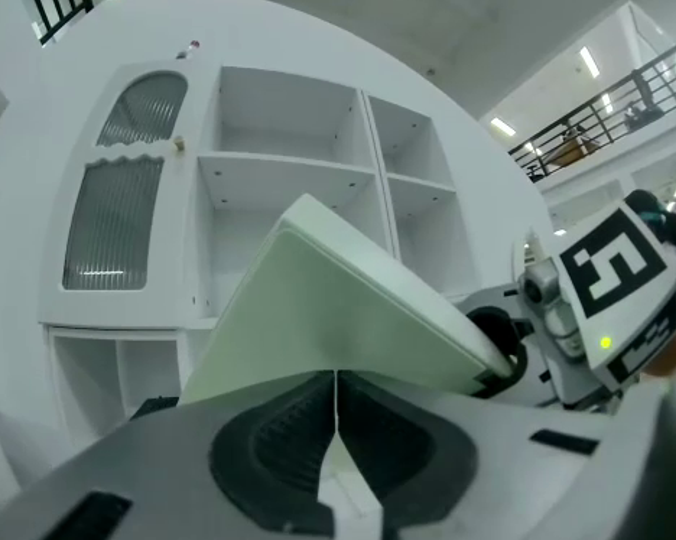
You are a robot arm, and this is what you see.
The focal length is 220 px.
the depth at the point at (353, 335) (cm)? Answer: 9.9 cm
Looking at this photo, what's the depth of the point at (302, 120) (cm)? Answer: 63.3 cm
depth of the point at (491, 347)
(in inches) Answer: 5.4 in
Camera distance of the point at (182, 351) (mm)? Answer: 289 mm
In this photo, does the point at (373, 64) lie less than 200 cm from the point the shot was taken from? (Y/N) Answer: Y
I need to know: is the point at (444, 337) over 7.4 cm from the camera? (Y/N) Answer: Y
